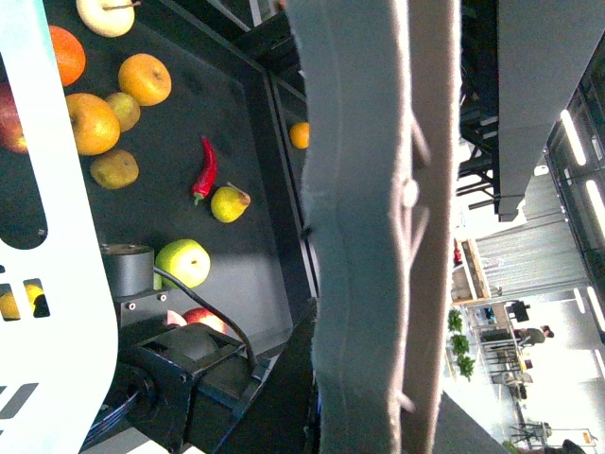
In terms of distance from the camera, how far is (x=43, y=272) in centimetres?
19.8

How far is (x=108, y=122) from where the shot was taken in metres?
0.50

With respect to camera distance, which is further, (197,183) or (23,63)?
(197,183)

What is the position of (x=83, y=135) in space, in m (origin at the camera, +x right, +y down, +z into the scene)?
(-0.283, -0.123, 0.485)

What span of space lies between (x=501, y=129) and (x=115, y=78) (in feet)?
2.24

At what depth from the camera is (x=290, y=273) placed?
0.89 m

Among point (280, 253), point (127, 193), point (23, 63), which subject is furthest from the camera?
point (280, 253)

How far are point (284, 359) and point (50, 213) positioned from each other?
171 millimetres

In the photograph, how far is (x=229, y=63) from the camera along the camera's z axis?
0.90m

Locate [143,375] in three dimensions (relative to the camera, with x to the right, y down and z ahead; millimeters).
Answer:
(-103, 94, 243)

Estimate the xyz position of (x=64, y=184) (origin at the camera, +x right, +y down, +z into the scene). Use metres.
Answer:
(-0.120, -0.023, 0.189)

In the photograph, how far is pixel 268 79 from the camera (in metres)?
0.99

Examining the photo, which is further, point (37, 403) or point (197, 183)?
point (197, 183)

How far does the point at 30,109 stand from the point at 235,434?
7.51 inches

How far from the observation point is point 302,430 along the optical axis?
0.06 m

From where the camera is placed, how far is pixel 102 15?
0.58m

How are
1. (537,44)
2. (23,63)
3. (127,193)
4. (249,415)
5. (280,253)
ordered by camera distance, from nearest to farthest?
(249,415)
(23,63)
(537,44)
(127,193)
(280,253)

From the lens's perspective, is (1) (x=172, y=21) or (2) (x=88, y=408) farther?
(1) (x=172, y=21)

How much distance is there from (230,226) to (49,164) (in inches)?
23.67

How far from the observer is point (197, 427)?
0.24 meters

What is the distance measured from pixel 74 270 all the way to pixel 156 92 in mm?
502

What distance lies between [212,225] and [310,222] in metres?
0.69

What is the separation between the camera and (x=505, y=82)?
19.62 inches
